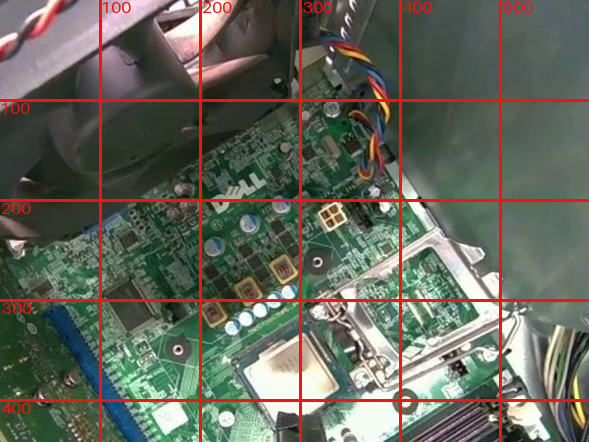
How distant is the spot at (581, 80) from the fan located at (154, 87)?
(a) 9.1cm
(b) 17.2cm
a
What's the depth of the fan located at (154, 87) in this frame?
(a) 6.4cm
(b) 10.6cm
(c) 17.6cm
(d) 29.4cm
b
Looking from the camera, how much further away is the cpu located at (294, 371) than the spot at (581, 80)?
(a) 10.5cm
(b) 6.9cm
a
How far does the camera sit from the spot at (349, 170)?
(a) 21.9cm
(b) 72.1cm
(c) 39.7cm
a
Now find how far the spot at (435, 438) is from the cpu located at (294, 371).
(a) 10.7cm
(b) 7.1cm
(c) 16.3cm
b
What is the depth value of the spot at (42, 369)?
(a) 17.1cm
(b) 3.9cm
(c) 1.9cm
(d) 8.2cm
a
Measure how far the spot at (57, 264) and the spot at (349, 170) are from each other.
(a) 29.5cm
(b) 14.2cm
b
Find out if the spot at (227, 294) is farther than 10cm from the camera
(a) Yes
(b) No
a
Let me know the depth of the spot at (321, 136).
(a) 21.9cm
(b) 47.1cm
a
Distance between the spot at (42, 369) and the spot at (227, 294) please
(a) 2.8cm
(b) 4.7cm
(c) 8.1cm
c
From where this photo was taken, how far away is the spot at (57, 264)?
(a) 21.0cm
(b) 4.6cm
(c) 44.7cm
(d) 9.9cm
a
